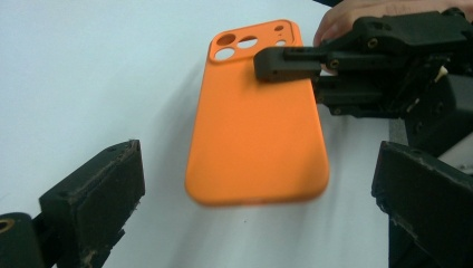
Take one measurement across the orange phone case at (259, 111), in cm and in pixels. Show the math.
Physical size ≈ 7.1 cm
Opposite edges: (196, 115), (315, 109)
Size in the image = √((315 − 196)² + (115 − 109)²) = 119 px
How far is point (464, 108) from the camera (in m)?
0.130
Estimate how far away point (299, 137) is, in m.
0.125
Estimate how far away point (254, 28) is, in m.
0.201
